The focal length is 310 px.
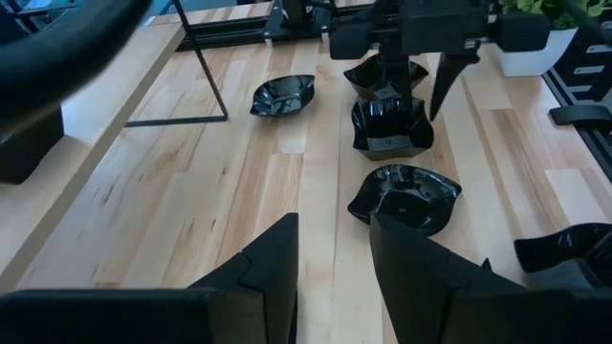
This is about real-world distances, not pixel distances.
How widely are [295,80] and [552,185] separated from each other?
13.33 inches

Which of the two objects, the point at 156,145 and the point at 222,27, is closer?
the point at 156,145

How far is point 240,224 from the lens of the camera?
34.5 cm

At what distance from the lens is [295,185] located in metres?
0.368

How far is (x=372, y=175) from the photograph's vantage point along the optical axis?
0.321m

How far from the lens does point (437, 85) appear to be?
308 millimetres

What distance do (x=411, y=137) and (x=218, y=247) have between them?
25.9 cm

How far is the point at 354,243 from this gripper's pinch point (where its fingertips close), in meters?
0.210

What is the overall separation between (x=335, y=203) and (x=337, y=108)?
16.2 cm

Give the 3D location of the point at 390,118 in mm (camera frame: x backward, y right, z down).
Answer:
(-391, 104, -72)

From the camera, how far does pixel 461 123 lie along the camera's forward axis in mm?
390

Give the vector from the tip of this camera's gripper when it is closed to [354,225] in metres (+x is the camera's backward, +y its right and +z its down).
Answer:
(-0.213, 0.038, 0.034)

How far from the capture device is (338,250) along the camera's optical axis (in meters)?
0.308

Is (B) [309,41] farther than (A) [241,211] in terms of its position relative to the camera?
Yes

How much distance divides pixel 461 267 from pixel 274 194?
0.306m

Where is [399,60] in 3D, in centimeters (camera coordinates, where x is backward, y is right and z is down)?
(-31.2, 9.2, -11.6)

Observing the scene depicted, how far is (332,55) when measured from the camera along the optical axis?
0.308m

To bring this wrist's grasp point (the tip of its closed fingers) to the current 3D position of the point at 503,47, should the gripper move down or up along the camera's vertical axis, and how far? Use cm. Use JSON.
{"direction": "up", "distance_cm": 12.8}

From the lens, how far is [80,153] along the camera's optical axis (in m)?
0.234

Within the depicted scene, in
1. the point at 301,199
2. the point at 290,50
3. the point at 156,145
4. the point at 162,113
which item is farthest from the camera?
the point at 290,50

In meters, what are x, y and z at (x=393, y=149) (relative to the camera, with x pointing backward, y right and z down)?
(-0.356, 0.098, -0.029)

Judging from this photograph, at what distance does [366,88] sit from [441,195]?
0.652ft

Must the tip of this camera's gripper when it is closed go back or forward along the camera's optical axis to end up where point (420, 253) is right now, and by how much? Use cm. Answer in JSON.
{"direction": "back", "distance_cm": 3.6}

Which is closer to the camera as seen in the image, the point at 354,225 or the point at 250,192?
the point at 354,225

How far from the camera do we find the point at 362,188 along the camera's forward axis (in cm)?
32.0

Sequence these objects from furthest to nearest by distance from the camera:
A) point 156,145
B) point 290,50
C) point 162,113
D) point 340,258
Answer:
point 290,50 > point 162,113 > point 156,145 > point 340,258

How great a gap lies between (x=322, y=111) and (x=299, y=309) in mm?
272
